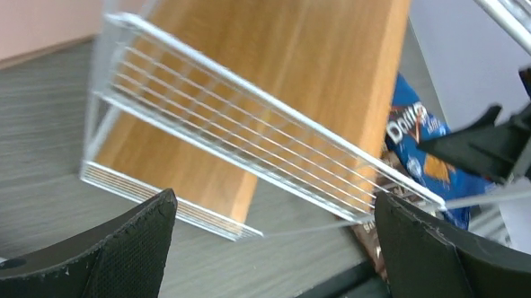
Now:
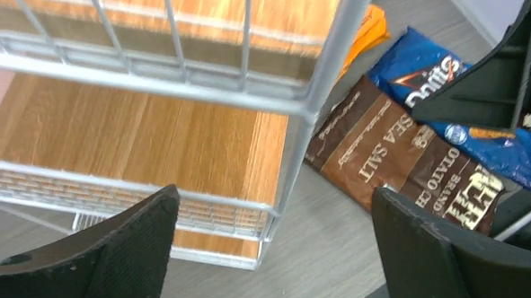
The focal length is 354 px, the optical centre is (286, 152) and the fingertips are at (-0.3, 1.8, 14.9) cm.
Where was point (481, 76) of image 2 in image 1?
[494, 136]
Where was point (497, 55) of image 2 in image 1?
[512, 127]
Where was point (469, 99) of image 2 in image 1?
[480, 149]
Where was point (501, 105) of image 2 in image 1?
[501, 161]
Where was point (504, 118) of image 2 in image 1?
[501, 171]
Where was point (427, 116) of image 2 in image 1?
[447, 151]
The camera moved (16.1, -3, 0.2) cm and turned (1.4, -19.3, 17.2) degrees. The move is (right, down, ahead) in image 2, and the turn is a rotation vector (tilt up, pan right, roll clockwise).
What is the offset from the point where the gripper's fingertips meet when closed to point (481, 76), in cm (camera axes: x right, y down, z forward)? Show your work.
In image 1: (494, 136)
Lens distortion: small
Without the rotation = (494, 136) rotated by (-1.4, 19.3, -17.2) degrees = (681, 39)
Shift in x = 681 - 481 = 200 px
Pixels from centre = 681 - 286 = 395 px
Depth = (focal length · move right - pixels from centre · move ahead) / shift = (354 · 16.1 - 395 · 0.2) / 200 = (5699.4 - 79) / 200 = 5620.4 / 200 = 28.1 cm
Right of the camera = (x - centre x) · depth / focal length = (481 - 286) · 28.1 / 354 = 15.5 cm
Down from the camera = (y - centre y) · depth / focal length = (76 - 152) · 28.1 / 354 = -6.0 cm
Offset = (right, down, depth) - fingertips = (15.5, -6.0, 28.1) - (-0.3, 1.8, 14.9) = (15.8, -7.8, 13.2) cm
Between the fingers? no
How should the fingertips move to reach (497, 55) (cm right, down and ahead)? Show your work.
In image 1: (512, 127)
Lens distortion: small
Without the rotation = (512, 127) rotated by (-1.4, 19.3, -17.2) degrees = (707, 18)
Shift in x = 707 - 497 = 210 px
Pixels from centre = 707 - 286 = 421 px
Depth = (focal length · move right - pixels from centre · move ahead) / shift = (354 · 16.1 - 421 · 0.2) / 210 = (5699.4 - 84.2) / 210 = 5615.2 / 210 = 26.7 cm
Right of the camera ≈ 16.1 cm
Down from the camera ≈ -7.5 cm
Offset = (right, down, depth) - fingertips = (16.1, -7.5, 26.7) - (-0.3, 1.8, 14.9) = (16.4, -9.3, 11.8) cm
Between the fingers? no
